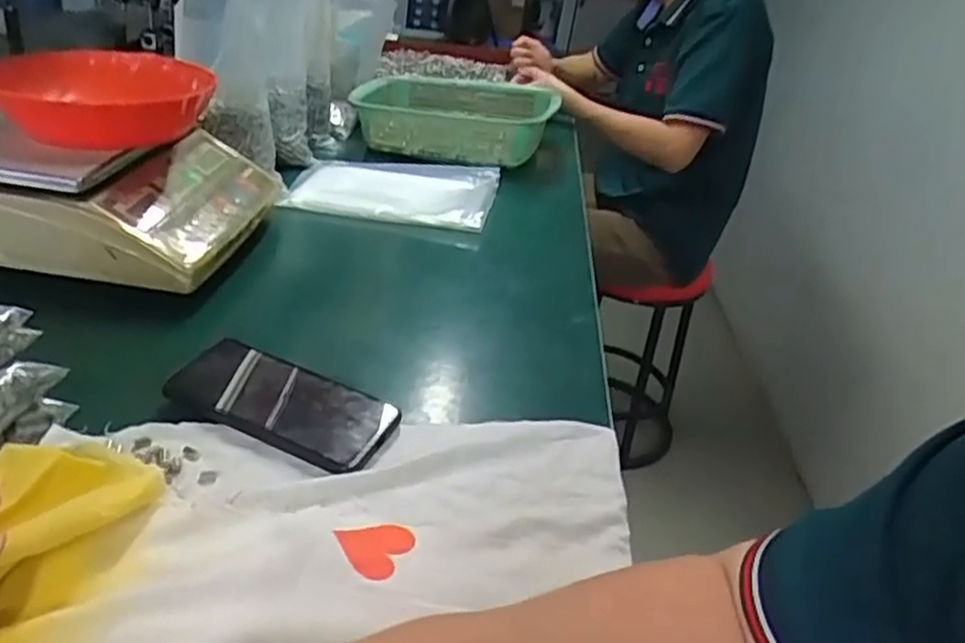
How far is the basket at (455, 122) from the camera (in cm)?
111.9
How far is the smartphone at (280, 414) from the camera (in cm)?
53.0
